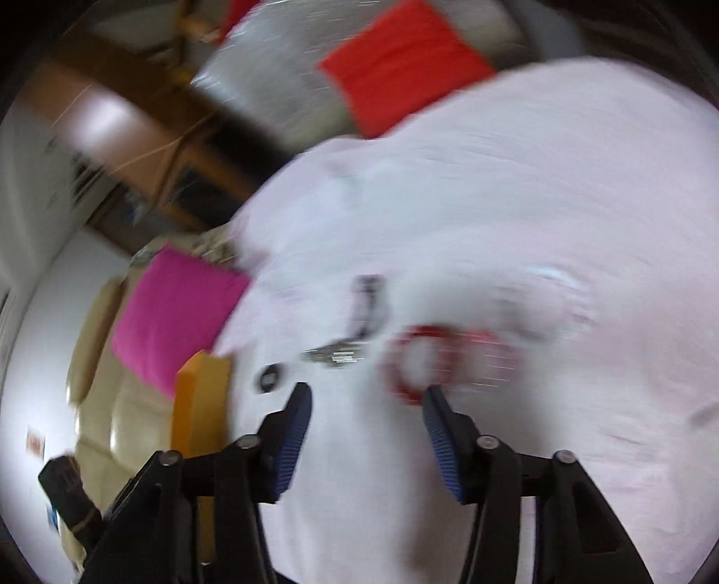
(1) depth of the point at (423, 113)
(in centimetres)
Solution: 45.0 cm
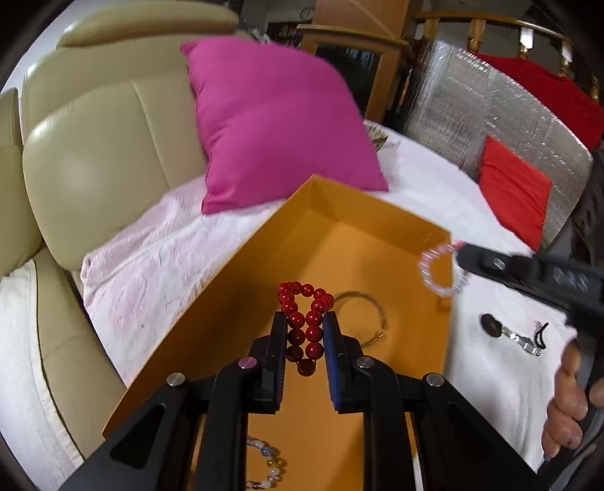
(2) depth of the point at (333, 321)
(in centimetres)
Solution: 10.2 cm
